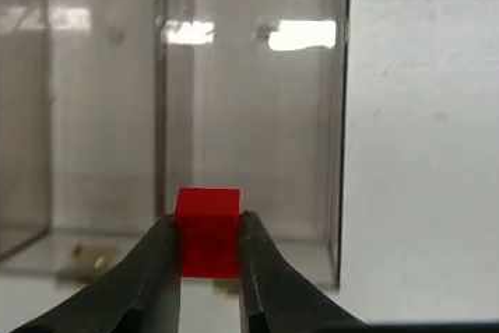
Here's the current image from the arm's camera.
The gap from the gripper tips to the red lego located at [207, 211] is around 1.0cm.
